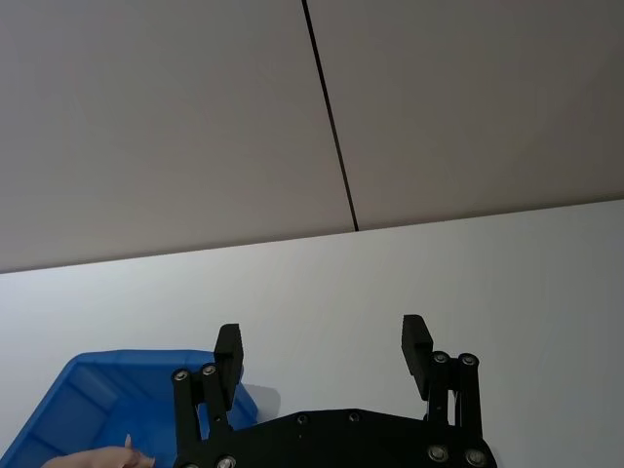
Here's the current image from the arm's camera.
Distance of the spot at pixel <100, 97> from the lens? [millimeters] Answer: 431 mm
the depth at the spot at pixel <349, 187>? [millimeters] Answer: 468 mm
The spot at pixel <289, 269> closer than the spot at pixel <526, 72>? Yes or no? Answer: no
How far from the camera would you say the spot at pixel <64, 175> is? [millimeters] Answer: 509 mm
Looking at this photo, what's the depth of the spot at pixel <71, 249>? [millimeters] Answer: 603 mm
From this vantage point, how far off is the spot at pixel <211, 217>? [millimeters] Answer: 528 mm
